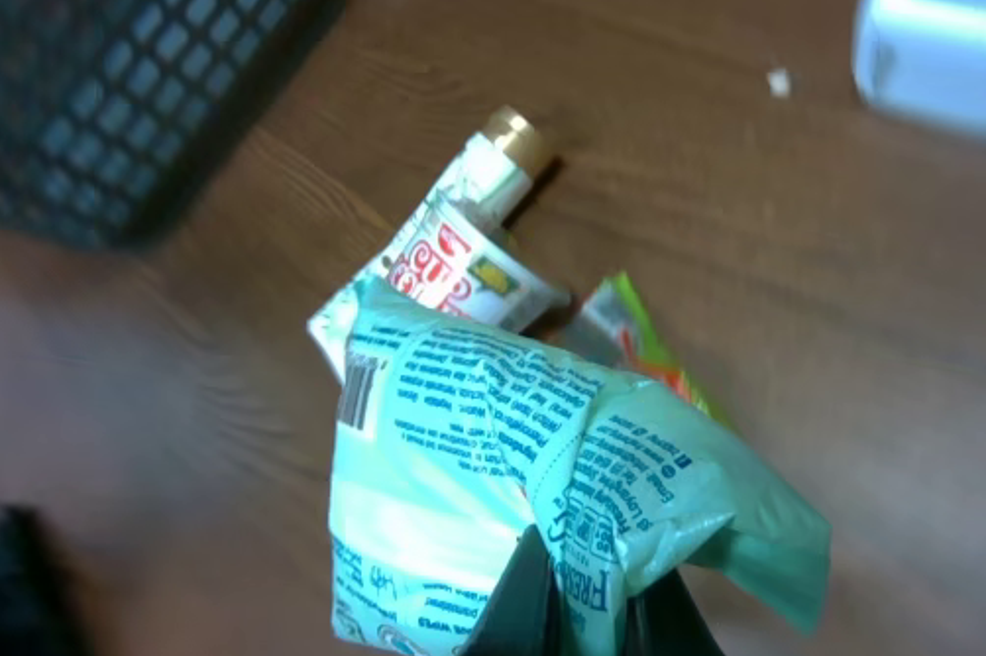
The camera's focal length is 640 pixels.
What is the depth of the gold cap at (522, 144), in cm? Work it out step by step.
Physical span ≈ 4.5 cm
Edge pixels: (493, 115), (544, 166)
Span in pixels = √((544 - 493)² + (166 - 115)²) = 72 px
Depth = focal length · physical span / span in pixels = 640 · 4.5 / 72 = 40.0 cm
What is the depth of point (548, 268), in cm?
40.7
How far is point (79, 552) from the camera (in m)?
0.482
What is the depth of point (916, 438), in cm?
29.6
